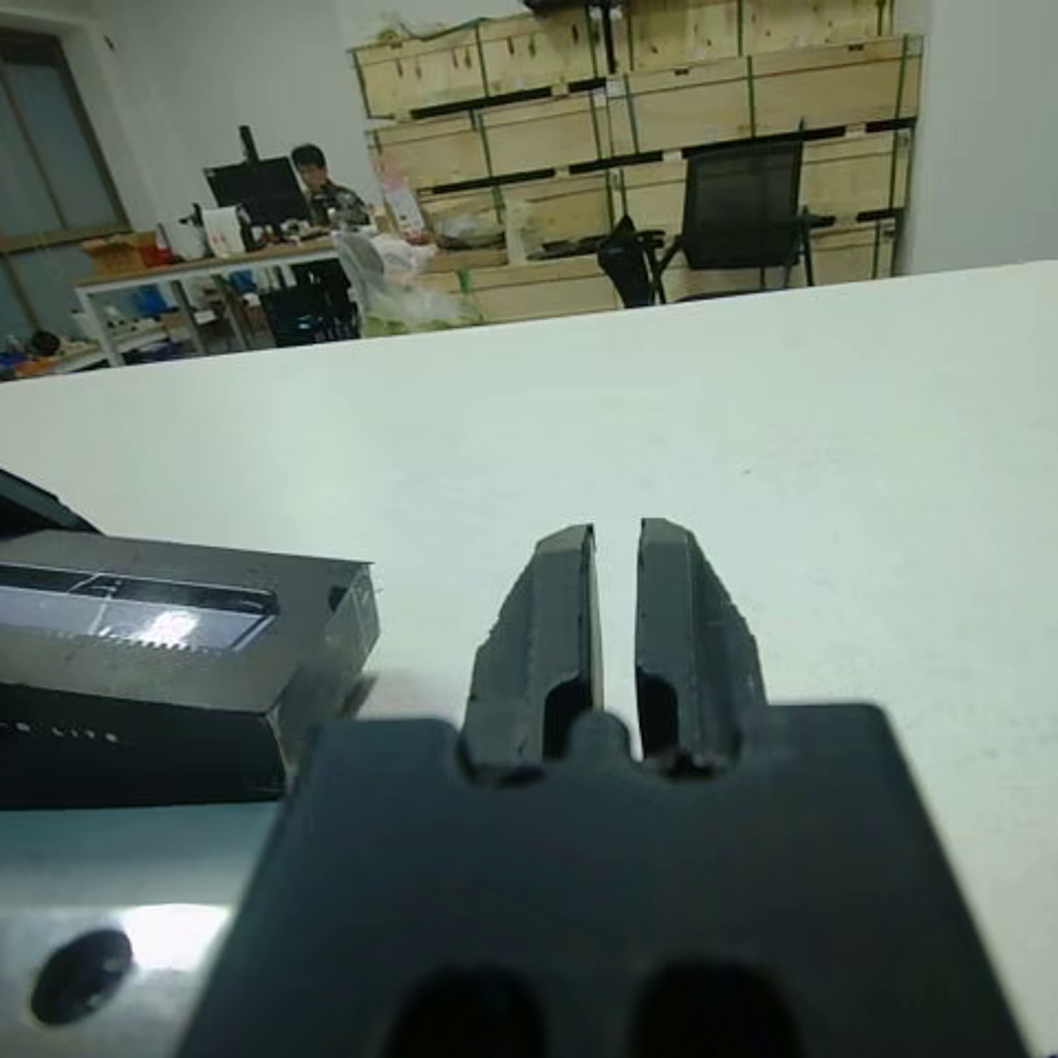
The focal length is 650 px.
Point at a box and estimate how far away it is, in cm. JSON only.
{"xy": [78, 671], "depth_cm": 14.2}
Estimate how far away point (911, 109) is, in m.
2.227
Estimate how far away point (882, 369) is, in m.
0.377
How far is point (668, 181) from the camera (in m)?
2.484
